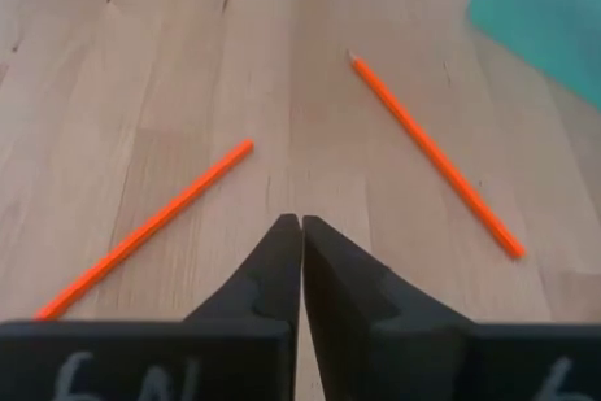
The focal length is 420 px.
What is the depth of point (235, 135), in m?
0.265
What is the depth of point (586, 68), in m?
0.288
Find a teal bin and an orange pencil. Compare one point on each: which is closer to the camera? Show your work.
Teal bin: pixel (574, 1), depth ≈ 27.1 cm
Orange pencil: pixel (505, 239), depth ≈ 23.5 cm
Comparison: 23.5 < 27.1
Closer: orange pencil
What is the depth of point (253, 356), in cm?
3.4
